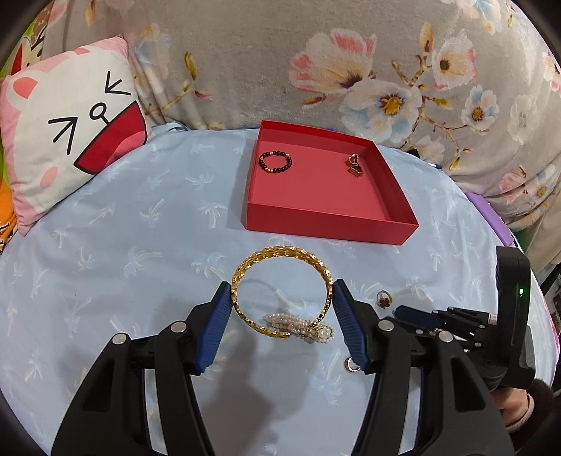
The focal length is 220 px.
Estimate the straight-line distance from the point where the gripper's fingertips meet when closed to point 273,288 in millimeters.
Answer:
94

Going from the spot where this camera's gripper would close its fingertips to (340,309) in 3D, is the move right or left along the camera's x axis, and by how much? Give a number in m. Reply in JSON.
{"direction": "right", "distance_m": 0.031}

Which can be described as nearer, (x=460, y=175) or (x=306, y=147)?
(x=306, y=147)

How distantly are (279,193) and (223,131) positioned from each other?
0.25 metres

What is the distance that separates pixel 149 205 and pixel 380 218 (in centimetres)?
36.3

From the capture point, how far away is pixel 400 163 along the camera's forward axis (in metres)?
0.47

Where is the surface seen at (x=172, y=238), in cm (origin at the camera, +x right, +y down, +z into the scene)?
(-13.2, 1.3, 24.1)

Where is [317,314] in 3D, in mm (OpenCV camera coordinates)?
(37, 88, 204)

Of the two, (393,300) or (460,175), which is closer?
(393,300)

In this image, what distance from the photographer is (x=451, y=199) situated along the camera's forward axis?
0.45m

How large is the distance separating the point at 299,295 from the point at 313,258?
0.330ft

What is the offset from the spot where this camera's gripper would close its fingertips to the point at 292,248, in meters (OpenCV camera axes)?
(0.008, -0.022, 0.003)

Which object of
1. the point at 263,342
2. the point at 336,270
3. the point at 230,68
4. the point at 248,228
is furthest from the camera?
the point at 230,68

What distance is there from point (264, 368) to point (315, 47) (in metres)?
0.53

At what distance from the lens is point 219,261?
231mm

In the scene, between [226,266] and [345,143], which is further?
[345,143]

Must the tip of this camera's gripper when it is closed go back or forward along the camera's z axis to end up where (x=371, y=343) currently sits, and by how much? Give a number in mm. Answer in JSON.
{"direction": "back", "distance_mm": 66}

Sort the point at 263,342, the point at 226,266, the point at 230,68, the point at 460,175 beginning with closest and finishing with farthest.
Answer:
the point at 263,342 → the point at 226,266 → the point at 230,68 → the point at 460,175

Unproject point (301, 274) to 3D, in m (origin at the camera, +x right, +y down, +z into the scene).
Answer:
(0.023, 0.053, 0.238)

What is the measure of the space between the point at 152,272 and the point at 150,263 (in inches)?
0.52

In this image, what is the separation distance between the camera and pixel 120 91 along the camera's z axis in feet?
0.90

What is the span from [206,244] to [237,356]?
13.4 centimetres

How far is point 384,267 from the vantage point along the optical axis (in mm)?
264

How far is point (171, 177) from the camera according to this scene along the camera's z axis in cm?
32.4

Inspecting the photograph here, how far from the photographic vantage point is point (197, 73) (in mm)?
360

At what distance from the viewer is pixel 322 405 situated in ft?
0.45

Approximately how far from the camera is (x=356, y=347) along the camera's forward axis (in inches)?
2.72
